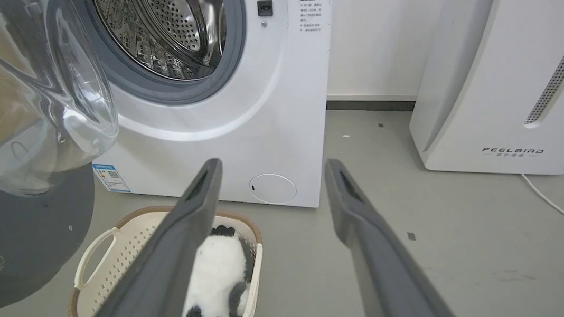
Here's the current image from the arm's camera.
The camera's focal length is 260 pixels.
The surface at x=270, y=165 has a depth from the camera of 573 millimeters.
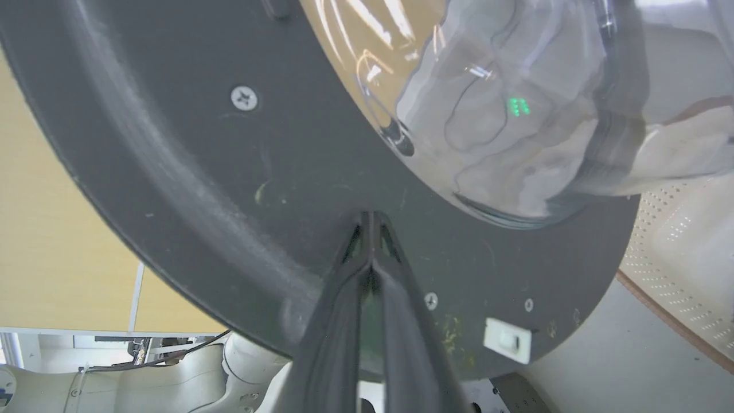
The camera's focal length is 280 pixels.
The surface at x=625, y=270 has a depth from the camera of 437 millimeters.
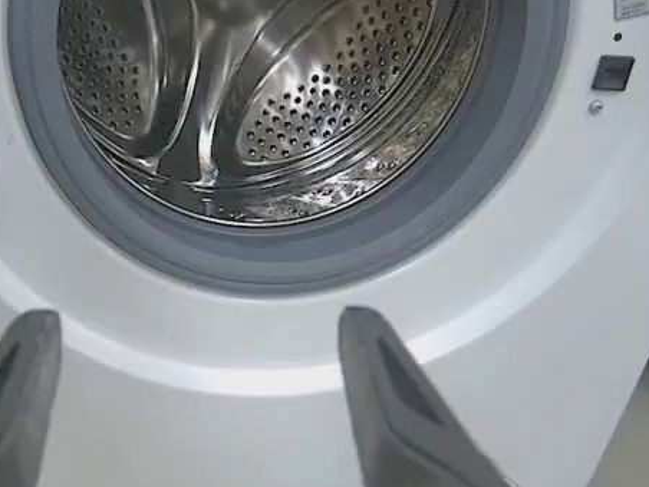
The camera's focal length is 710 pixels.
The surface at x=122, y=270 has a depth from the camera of 482 millimeters.
